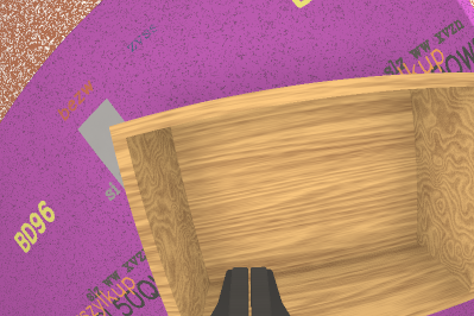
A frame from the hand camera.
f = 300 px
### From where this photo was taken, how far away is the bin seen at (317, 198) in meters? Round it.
0.24m

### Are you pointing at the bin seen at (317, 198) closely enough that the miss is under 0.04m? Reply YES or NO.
NO

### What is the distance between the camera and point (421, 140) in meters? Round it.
0.21m

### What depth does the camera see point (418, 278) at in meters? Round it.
0.20m

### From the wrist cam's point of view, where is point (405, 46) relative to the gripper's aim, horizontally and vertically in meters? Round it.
0.13m right, then 0.14m up

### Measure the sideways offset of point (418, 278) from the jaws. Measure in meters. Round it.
0.13m right

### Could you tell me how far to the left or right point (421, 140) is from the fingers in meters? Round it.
0.14m right

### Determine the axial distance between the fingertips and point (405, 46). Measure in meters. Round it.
0.11m

